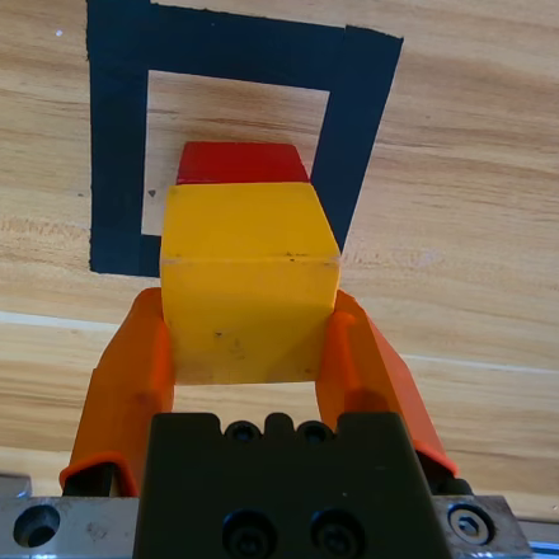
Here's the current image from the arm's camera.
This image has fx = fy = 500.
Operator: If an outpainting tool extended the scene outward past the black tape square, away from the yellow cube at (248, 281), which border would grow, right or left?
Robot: Left.
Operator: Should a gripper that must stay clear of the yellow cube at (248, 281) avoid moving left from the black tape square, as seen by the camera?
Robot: No.
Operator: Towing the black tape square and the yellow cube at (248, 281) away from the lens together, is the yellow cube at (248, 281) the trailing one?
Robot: Yes.
